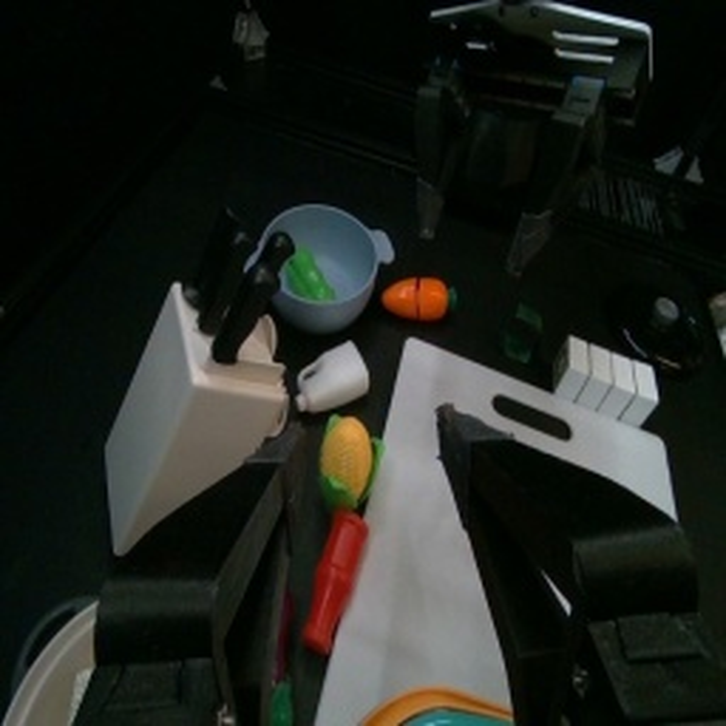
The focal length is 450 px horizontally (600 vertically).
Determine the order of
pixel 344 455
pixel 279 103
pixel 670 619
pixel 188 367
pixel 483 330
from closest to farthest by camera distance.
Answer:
pixel 670 619 → pixel 188 367 → pixel 344 455 → pixel 483 330 → pixel 279 103

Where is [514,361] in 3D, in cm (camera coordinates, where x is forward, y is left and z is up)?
(48.4, -16.3, 0.4)

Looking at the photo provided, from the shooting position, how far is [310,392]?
0.400 meters

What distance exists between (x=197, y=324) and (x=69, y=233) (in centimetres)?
29.4

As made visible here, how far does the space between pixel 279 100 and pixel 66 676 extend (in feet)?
2.142

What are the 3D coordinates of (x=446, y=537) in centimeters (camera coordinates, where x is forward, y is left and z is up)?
(37.1, -6.8, -10.7)

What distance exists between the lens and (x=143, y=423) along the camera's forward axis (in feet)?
0.972

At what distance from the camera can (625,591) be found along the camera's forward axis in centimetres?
7.1

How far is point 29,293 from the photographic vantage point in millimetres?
420

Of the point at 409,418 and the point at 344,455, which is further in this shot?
the point at 409,418

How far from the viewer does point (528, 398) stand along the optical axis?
18.01 inches

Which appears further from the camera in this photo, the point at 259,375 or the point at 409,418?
the point at 409,418

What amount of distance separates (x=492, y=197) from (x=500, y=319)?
0.548 feet

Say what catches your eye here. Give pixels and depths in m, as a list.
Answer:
- carrot [418, 293]: 0.477 m
- knife block [194, 401]: 0.256 m
- blue-grey bowl [338, 236]: 0.503 m
- pea [313, 282]: 0.457 m
- white bottle [330, 378]: 0.404 m

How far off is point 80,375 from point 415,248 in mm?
378

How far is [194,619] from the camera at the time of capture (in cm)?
6.9

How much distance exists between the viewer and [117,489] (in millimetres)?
315

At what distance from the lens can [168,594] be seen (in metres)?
0.070
